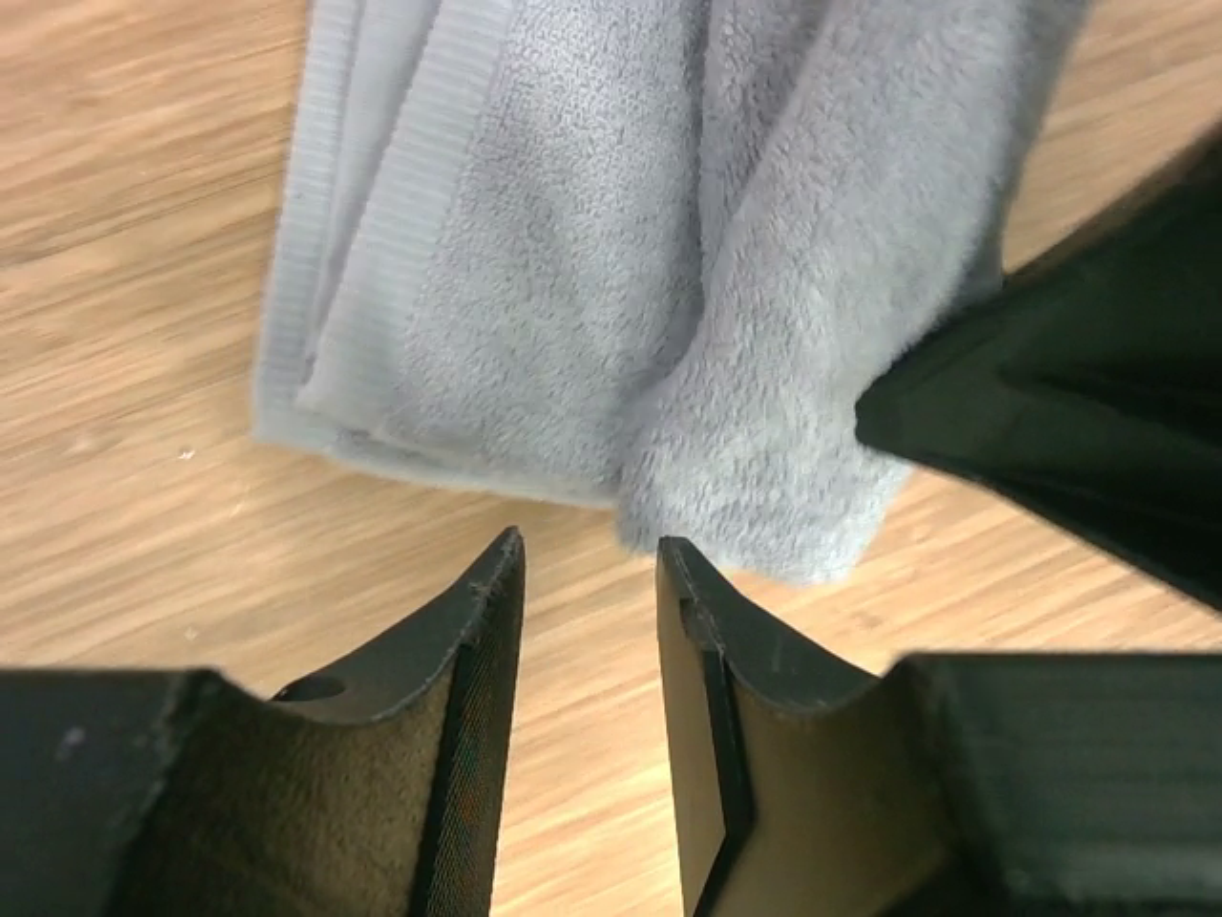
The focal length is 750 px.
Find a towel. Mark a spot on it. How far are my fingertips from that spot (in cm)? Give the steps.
Where the fingertips would meet: at (595, 554), depth ≈ 14.9 cm
Towel: at (608, 253), depth ≈ 15.9 cm
Forward = object depth − fingertip depth = 15.9 − 14.9 = 1.0 cm
Right of the fingertips ≈ 0.2 cm
Down from the fingertips ≈ -6.3 cm
Straight-line distance = √(forward² + right² + down²) = √(1.0² + 0.2² + (-6.3)²) = 6.4 cm
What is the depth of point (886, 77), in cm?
11.9
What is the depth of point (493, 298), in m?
0.158
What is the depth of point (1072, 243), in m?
0.113
